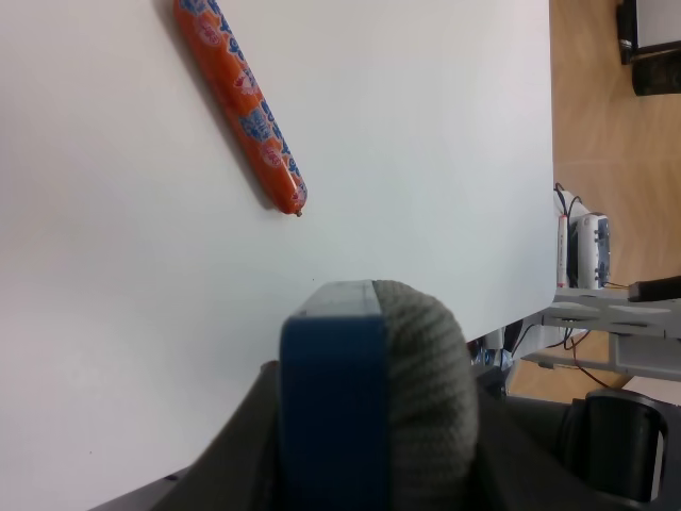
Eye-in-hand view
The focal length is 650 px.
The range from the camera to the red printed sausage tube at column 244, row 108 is 44.9 centimetres.
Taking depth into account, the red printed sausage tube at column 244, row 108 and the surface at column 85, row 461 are 24.7 centimetres apart.
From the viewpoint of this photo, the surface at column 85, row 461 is 38.8 centimetres away.
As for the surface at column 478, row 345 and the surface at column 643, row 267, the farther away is the surface at column 643, row 267.
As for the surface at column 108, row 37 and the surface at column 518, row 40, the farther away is the surface at column 518, row 40.
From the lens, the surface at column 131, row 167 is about 40.8 centimetres away.
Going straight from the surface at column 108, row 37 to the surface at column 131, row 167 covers 7.8 centimetres.
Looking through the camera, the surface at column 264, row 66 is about 49.3 centimetres away.
